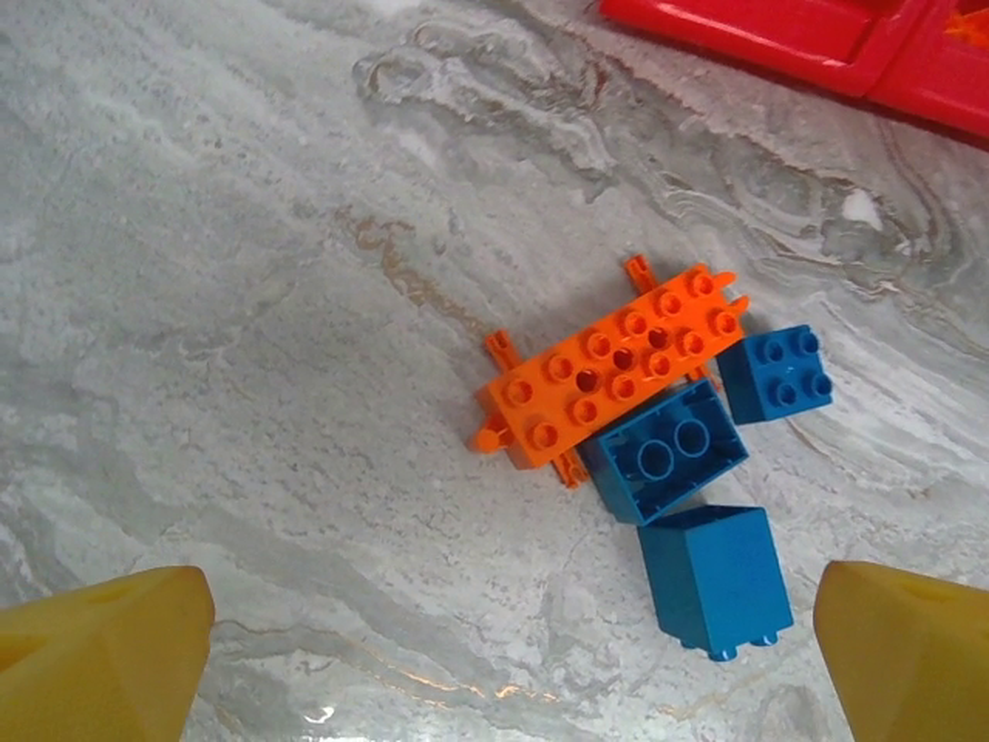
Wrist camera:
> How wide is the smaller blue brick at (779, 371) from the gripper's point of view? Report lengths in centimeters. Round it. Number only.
4
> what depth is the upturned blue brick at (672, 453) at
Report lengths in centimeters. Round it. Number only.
21
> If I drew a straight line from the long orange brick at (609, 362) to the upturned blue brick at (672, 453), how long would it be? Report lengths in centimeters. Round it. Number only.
4
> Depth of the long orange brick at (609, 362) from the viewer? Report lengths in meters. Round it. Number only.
0.21
